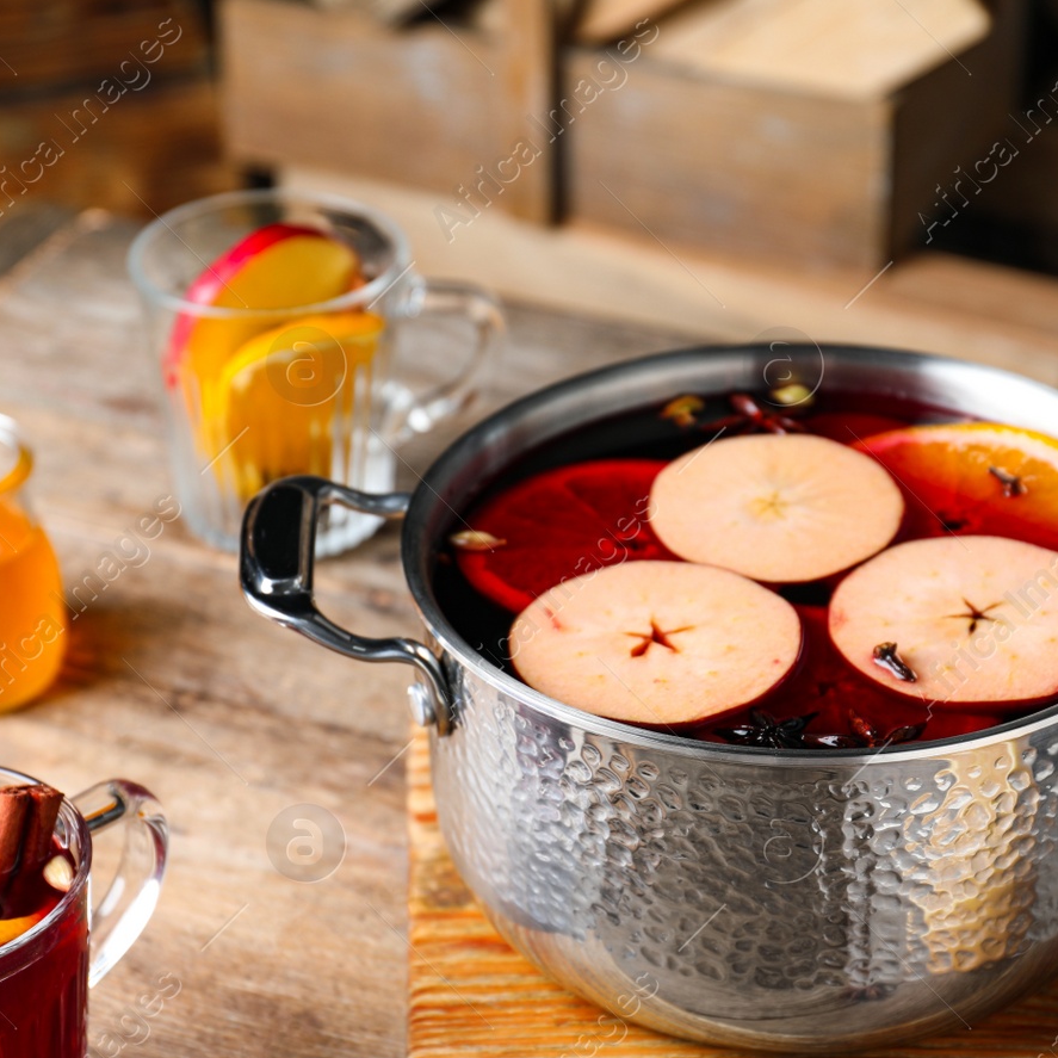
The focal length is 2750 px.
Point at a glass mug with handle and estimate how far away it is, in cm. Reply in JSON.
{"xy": [292, 351], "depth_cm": 86.1}
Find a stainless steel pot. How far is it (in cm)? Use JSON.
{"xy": [805, 827], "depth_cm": 61.6}
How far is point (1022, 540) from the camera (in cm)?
69.5
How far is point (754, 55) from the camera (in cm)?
115.2
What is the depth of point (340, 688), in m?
0.831
